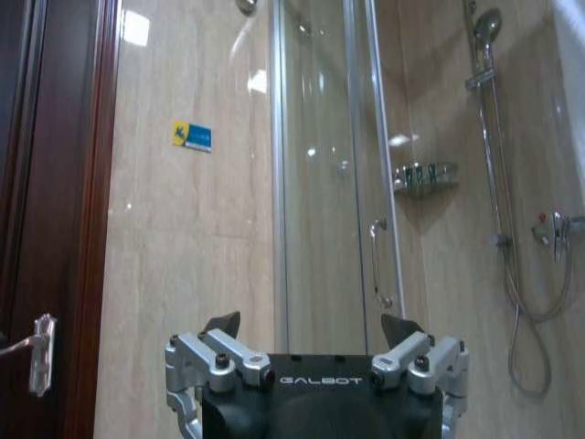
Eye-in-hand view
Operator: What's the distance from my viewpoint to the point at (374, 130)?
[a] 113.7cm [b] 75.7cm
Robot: b
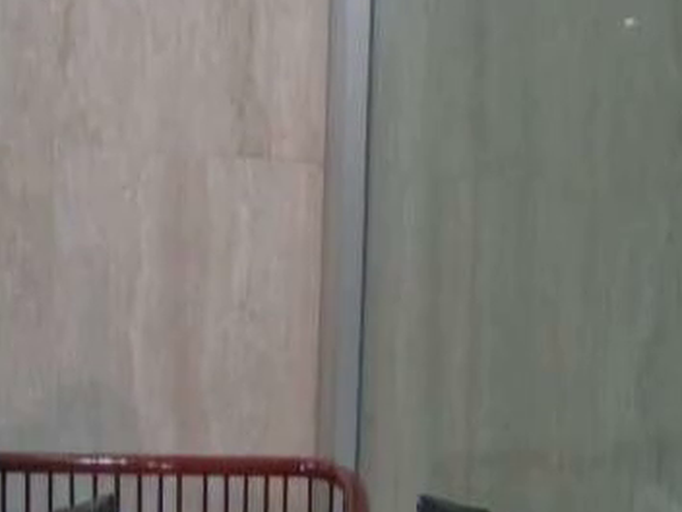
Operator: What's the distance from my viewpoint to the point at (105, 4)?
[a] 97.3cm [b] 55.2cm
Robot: b
